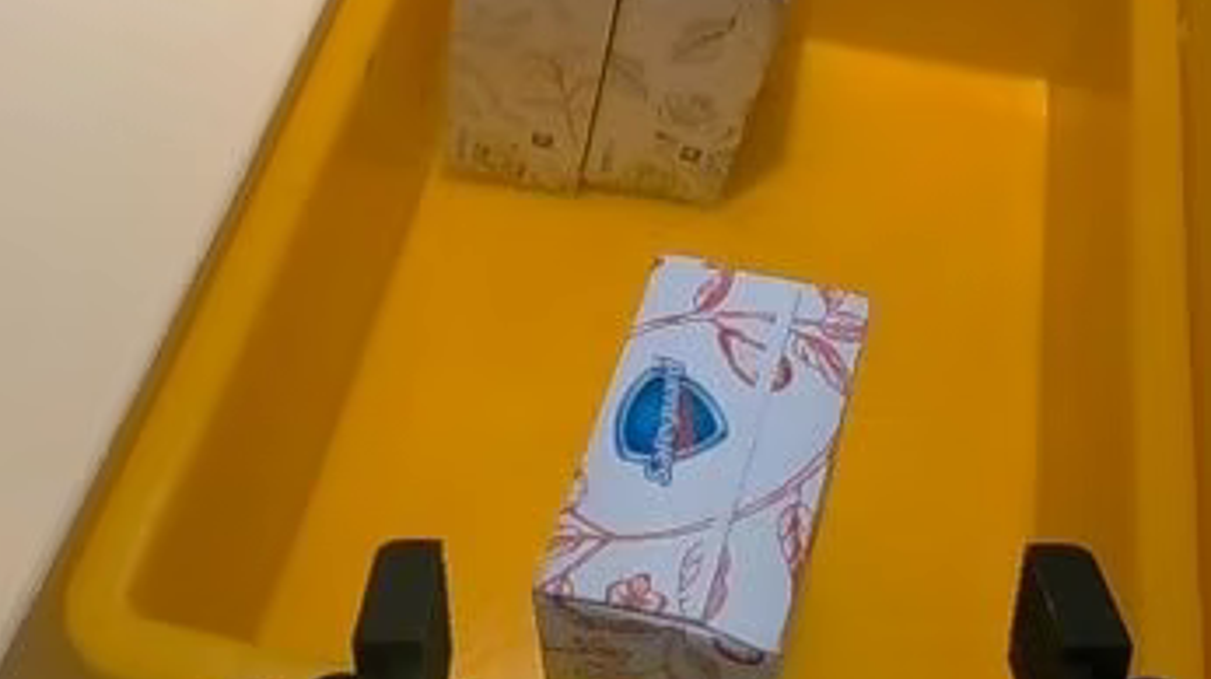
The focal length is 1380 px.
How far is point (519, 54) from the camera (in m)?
0.309
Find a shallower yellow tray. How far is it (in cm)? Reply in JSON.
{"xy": [400, 337], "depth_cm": 32.7}
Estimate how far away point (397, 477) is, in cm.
30.8
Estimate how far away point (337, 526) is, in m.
0.300
